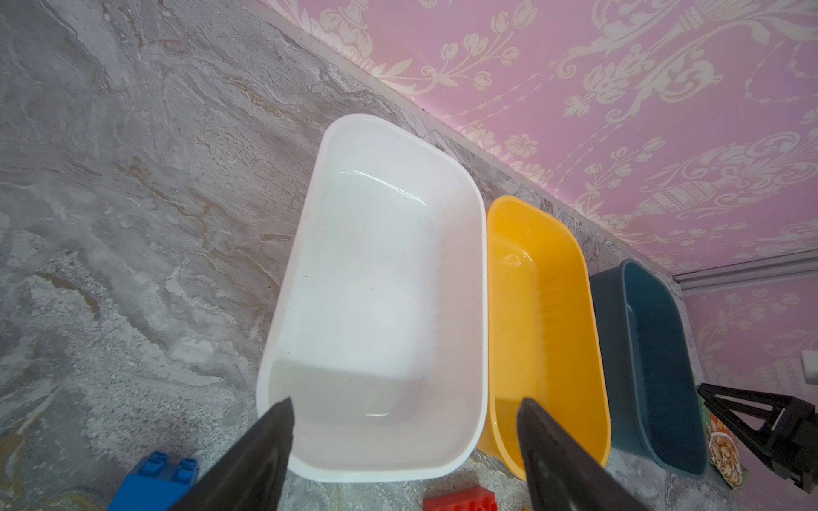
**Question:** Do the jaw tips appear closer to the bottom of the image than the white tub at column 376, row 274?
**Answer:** yes

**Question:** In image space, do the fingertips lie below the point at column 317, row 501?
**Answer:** no

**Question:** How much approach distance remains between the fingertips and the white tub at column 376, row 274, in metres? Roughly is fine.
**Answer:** 0.18 metres

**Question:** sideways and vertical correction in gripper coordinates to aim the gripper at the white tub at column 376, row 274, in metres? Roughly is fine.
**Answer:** 0.03 metres left, 0.05 metres down

